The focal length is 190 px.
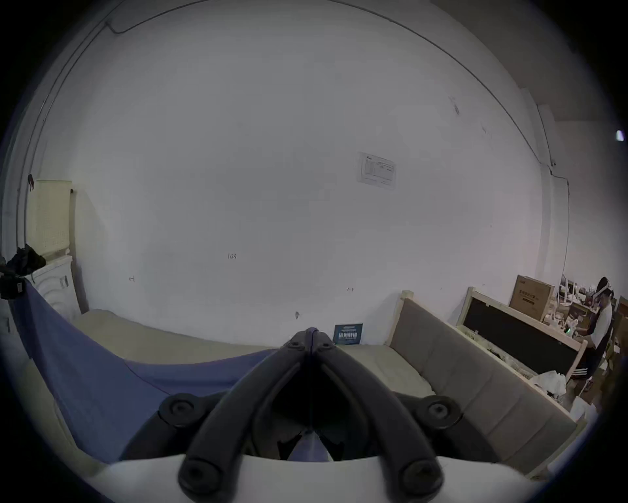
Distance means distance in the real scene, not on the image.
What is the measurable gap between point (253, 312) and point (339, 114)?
114.0 cm

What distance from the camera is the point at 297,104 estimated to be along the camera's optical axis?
76.5 cm

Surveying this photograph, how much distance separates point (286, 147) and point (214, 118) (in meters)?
0.424

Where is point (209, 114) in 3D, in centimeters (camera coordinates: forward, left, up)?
(68.4, 53.8, 70.7)

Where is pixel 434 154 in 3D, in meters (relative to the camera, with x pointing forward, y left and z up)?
(0.956, -0.803, 0.648)

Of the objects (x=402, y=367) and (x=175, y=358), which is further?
(x=402, y=367)

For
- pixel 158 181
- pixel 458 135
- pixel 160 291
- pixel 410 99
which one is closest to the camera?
pixel 158 181

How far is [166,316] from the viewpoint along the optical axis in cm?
79.1

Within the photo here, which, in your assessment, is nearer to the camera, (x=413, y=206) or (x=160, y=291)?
(x=160, y=291)

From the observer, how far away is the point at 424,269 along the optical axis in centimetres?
106.4

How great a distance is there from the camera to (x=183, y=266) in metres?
0.786

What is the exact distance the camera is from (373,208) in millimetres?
938

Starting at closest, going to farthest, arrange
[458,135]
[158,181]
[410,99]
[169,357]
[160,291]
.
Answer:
1. [169,357]
2. [158,181]
3. [160,291]
4. [410,99]
5. [458,135]

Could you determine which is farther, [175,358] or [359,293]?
[359,293]

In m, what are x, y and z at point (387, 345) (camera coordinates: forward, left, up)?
(1.000, -0.455, -0.576)

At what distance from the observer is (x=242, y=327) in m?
0.894

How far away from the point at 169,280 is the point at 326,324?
0.889 m

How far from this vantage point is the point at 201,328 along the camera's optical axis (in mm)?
844

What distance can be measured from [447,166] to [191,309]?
181.9 centimetres

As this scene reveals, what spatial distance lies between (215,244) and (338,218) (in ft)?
2.013

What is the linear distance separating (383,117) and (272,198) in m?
0.804

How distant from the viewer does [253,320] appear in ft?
2.962

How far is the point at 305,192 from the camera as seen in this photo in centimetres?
85.8
